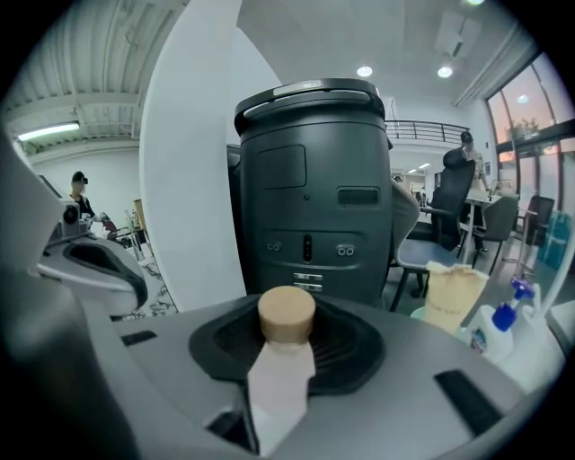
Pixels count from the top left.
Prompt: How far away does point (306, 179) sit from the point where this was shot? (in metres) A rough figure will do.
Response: About 0.36 metres.

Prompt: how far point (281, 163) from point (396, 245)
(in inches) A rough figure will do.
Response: Best guess: 22 inches.

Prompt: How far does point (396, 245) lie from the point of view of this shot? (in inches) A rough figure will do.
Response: Roughly 19 inches from the viewpoint.

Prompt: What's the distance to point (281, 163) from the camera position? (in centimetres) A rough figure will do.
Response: 37 centimetres from the camera.

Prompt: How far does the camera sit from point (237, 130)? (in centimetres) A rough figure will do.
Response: Point (237, 130) sits about 42 centimetres away.

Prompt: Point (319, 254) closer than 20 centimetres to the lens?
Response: No

